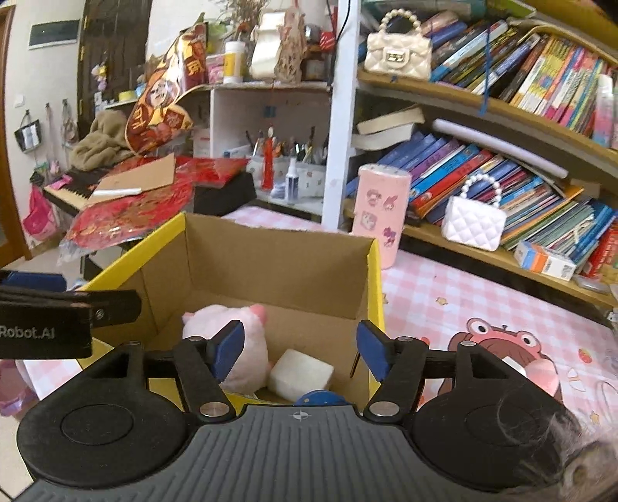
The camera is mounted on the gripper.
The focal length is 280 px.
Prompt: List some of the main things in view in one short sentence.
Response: There is an open cardboard box holding a pink plush toy and a white block, a checked tablecloth, shelves of books, two small handbags and a black robot gripper.

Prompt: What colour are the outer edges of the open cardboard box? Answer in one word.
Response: Yellow

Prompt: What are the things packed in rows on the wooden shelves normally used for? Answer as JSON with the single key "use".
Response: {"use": "reading"}

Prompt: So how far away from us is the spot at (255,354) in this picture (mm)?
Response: 228 mm

